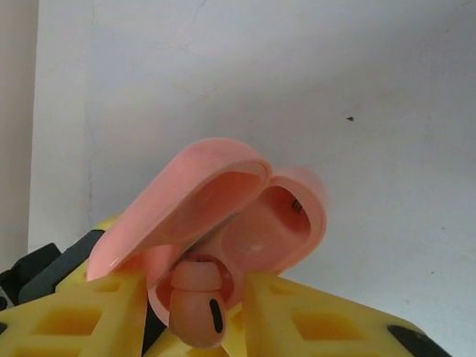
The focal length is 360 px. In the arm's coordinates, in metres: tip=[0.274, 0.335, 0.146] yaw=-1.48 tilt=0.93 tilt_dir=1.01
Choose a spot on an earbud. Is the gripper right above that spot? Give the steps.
Earbud: pixel (196, 304)
Going straight down, the gripper lands at: (194, 286)
Gap right in the picture ≈ 0.004 m
Gap up in the picture ≈ -0.002 m
Picture right, in the arm's axes = (cos(yaw), sin(yaw)) = (cos(-1.48), sin(-1.48)) = (0.091, -0.996)
Picture up, in the arm's axes = (-sin(yaw), cos(yaw)) = (0.996, 0.091)
Move = gap right · picture right + gap up · picture up = 0.004 · (0.091, -0.996) + (-0.002) · (0.996, 0.091) = (-0.002, -0.004) m
New position = tip + move = (0.274, 0.335) + (-0.002, -0.004) = (0.272, 0.331) m
Distance to move = √((-0.002)² + (-0.004)²) = 0.004 m
Lined up (within 0.02 m)? 0.004 < 0.02, so yes
